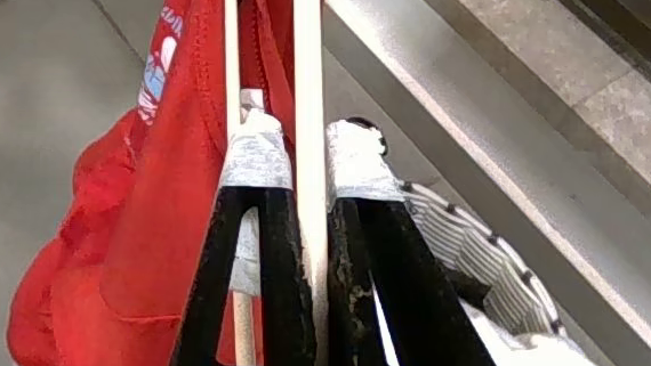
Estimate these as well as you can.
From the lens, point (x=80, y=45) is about 1.078 metres away.
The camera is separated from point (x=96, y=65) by 1.065 metres.
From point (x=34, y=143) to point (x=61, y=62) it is 0.145 metres.
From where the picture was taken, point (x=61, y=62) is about 1.055 metres away.
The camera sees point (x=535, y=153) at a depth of 0.870 metres.
